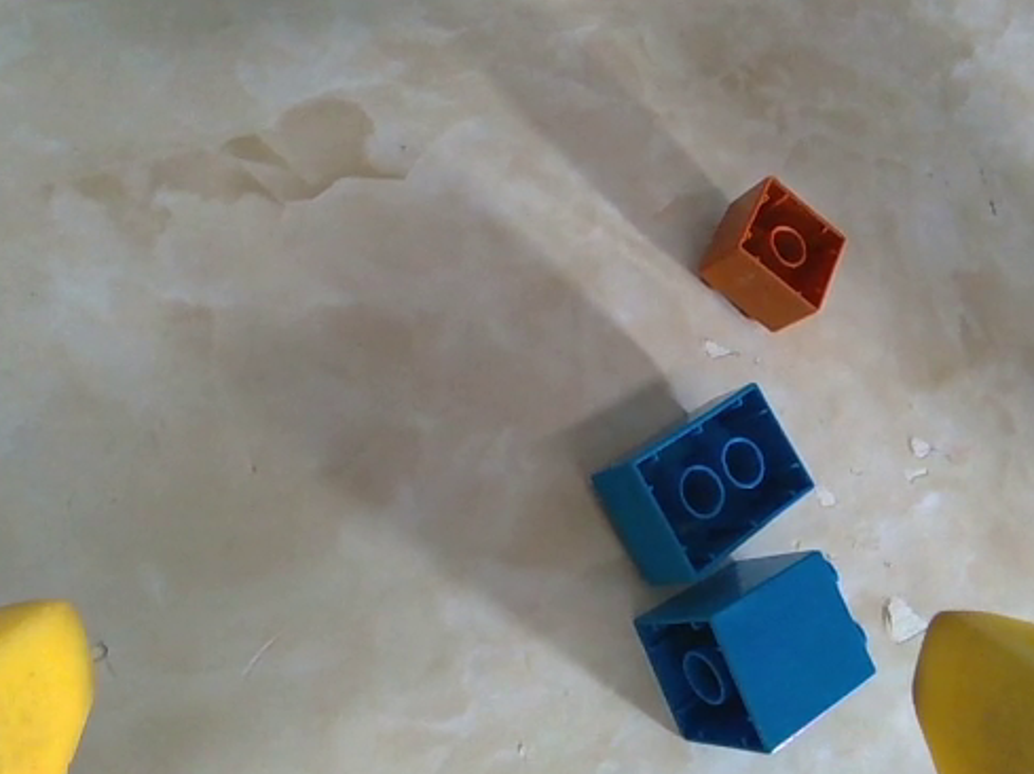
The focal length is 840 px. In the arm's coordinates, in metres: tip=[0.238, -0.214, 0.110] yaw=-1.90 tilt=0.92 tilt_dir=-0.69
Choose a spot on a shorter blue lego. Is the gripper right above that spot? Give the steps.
Shorter blue lego: at (694, 493)
Spot straight below the gripper: (305, 665)
Error right in the image ≈ 0.090 m
Error up in the image ≈ 0.041 m
Image right, in the arm's axes = (cos(yaw), sin(yaw)) = (cos(-1.90), sin(-1.90)) = (-0.323, -0.946)
Image up, in the arm's axes = (-sin(yaw), cos(yaw)) = (0.946, -0.323)
Move = error right × image right + error up × image up = 0.090 × (-0.323, -0.946) + 0.041 × (0.946, -0.323) = (0.010, -0.098) m
Target = tip + move = (0.238, -0.214) + (0.010, -0.098) = (0.248, -0.312) m
Length of the move = √(0.010² + (-0.098)²) = 0.099 m
Lined up (within 0.02 m)? 0.099 ≥ 0.02, so no
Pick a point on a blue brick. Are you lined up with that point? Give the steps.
Blue brick: at (755, 648)
Spot straight below the gripper: (305, 665)
Error right in the image ≈ 0.093 m
Error up in the image ≈ 0.004 m
Image right, in the arm's axes = (cos(yaw), sin(yaw)) = (cos(-1.90), sin(-1.90)) = (-0.323, -0.946)
Image up, in the arm's axes = (-sin(yaw), cos(yaw)) = (0.946, -0.323)
Move = error right × image right + error up × image up = 0.093 × (-0.323, -0.946) + 0.004 × (0.946, -0.323) = (-0.026, -0.089) m
Target = tip + move = (0.238, -0.214) + (-0.026, -0.089) = (0.212, -0.303) m
Length of the move = √((-0.026)² + (-0.089)²) = 0.093 m
Lined up (within 0.02 m)? 0.093 ≥ 0.02, so no
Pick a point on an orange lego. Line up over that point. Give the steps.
Orange lego: at (774, 254)
Spot straight below the gripper: (305, 665)
Error right in the image ≈ 0.119 m
Error up in the image ≈ 0.113 m
Image right, in the arm's axes = (cos(yaw), sin(yaw)) = (cos(-1.90), sin(-1.90)) = (-0.323, -0.946)
Image up, in the arm's axes = (-sin(yaw), cos(yaw)) = (0.946, -0.323)
Move = error right × image right + error up × image up = 0.119 × (-0.323, -0.946) + 0.113 × (0.946, -0.323) = (0.068, -0.149) m
Target = tip + move = (0.238, -0.214) + (0.068, -0.149) = (0.306, -0.363) m
Length of the move = √(0.068² + (-0.149)²) = 0.164 m
Lined up to begin with (within 0.02 m)? 0.164 ≥ 0.02, so no
